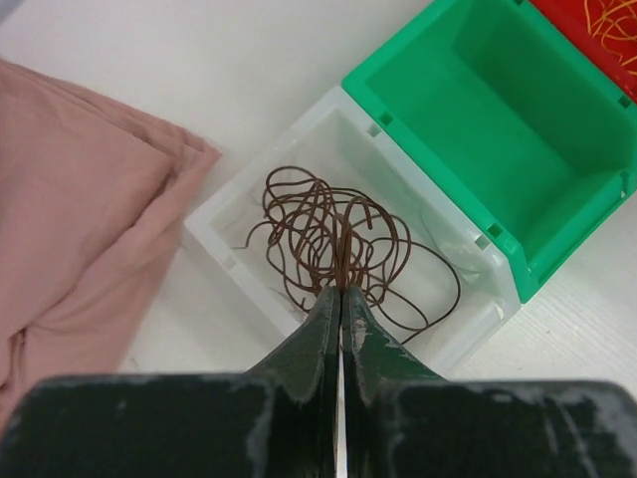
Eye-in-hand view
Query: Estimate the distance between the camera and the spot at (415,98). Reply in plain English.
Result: The spot at (415,98) sits 324 mm from the camera.
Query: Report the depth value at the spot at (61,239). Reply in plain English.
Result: In this image, the depth of the spot at (61,239) is roughly 300 mm.
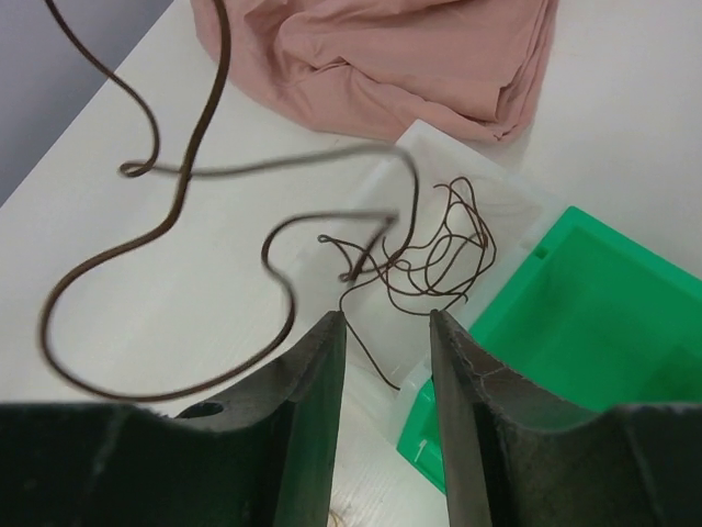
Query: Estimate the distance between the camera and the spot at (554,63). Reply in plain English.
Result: The spot at (554,63) sits 393 mm from the camera.
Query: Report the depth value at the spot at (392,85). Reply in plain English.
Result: In this image, the depth of the spot at (392,85) is roughly 406 mm.
